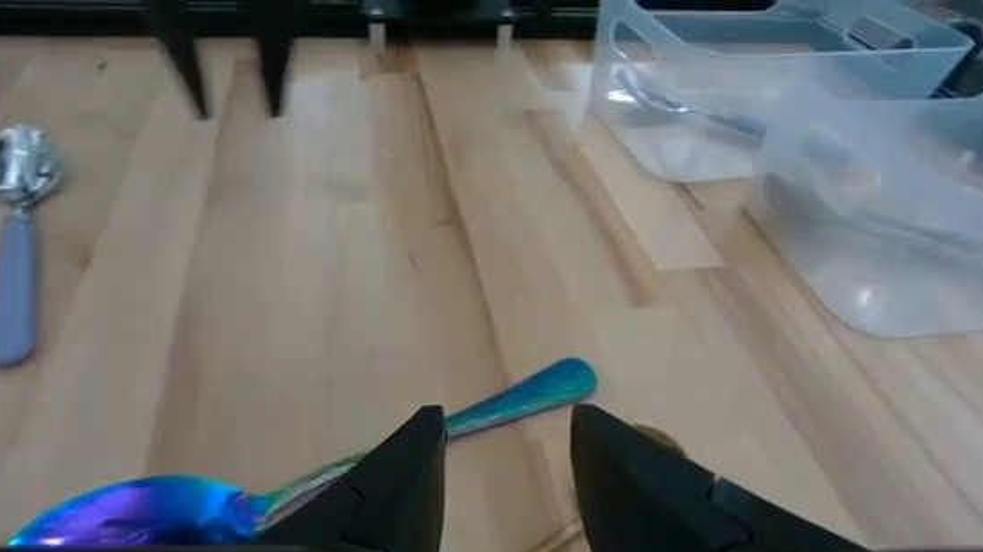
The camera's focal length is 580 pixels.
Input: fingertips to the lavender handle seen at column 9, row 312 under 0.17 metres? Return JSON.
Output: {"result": false}
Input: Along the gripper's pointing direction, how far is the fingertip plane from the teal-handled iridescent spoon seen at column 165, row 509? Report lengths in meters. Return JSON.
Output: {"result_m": 0.05}
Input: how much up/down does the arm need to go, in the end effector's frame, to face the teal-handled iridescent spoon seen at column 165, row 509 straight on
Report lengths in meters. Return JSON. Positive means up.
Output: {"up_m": -0.06}
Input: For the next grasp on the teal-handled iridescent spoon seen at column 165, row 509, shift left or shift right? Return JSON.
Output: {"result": "left"}
